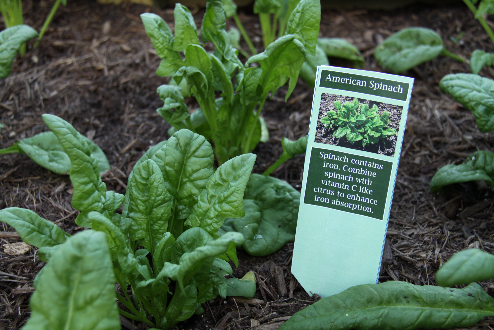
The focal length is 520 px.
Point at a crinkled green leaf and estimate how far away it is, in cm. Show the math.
Location: (80, 165)
Opposite edges: (55, 115), (98, 210)
Apparent size = √((98 − 55)² + (210 − 115)²) = 104 px
True size ≈ 8.2 cm
Depth = focal length × true size / apparent size = 520 × 8.2 / 104 = 41.0 cm
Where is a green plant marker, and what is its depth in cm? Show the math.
Location: (349, 176)
Opposite edges: (329, 295), (366, 72)
Apparent size = √((366 − 329)² + (295 − 72)²) = 226 px
True size ≈ 19.8 cm
Depth = focal length × true size / apparent size = 520 × 19.8 / 226 = 45.6 cm
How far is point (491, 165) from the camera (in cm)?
52.2
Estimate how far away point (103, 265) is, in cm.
33.9
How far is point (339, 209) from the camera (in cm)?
45.6
